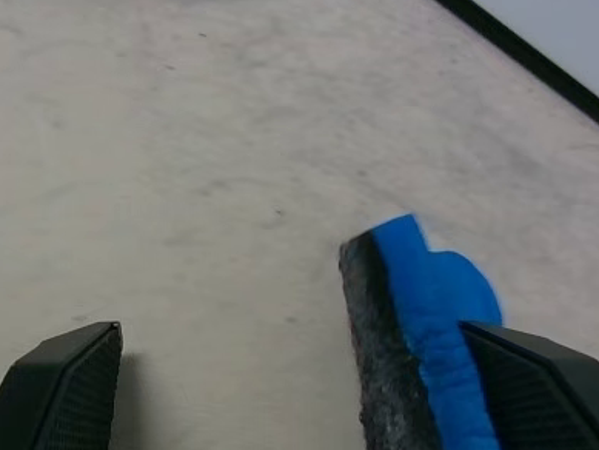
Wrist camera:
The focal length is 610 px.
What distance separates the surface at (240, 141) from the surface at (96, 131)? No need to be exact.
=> My estimate is 3 centimetres.
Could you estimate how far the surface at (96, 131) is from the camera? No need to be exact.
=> Looks like 14 centimetres.
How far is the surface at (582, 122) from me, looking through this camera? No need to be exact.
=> It's roughly 17 centimetres from the lens.
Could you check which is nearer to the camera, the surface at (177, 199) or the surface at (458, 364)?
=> The closer one is the surface at (458, 364).
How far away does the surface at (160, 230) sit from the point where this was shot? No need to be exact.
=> 13 centimetres from the camera.
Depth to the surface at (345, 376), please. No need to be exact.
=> Depth: 11 centimetres.
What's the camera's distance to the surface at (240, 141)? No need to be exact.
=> Close to 15 centimetres.
